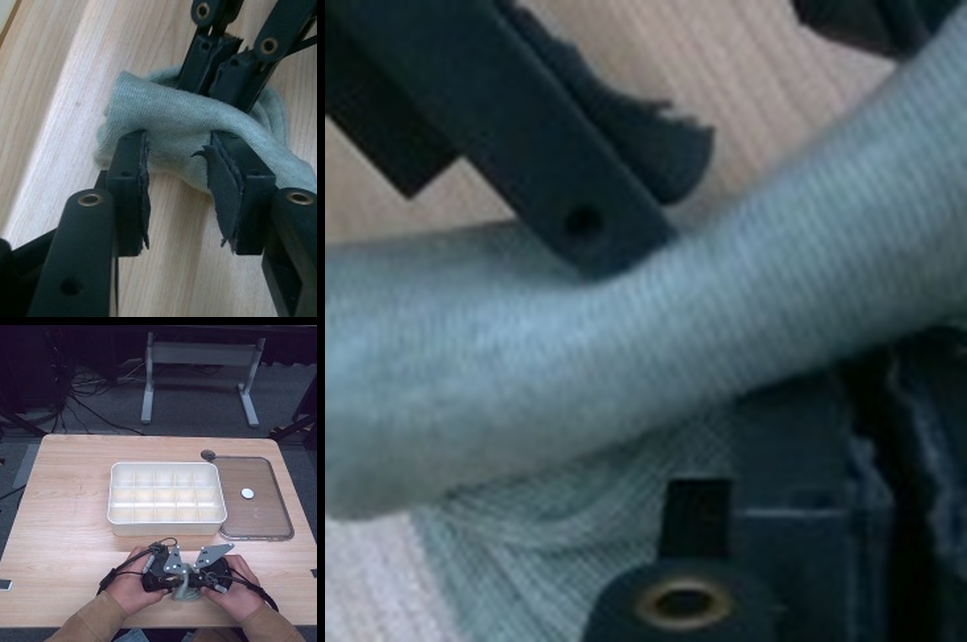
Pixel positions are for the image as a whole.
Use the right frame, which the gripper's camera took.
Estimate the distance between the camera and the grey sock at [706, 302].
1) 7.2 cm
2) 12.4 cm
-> 1)
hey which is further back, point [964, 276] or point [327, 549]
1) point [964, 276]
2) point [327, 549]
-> 2)
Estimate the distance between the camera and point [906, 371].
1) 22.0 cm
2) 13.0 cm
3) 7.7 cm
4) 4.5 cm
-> 3)
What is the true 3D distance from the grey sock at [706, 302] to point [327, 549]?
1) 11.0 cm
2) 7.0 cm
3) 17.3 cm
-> 2)
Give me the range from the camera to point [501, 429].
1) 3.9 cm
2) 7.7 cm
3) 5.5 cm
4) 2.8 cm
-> 2)
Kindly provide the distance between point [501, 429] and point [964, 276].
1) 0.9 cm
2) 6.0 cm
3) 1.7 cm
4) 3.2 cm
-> 4)
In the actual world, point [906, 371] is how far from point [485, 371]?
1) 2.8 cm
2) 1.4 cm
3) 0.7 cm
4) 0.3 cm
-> 1)
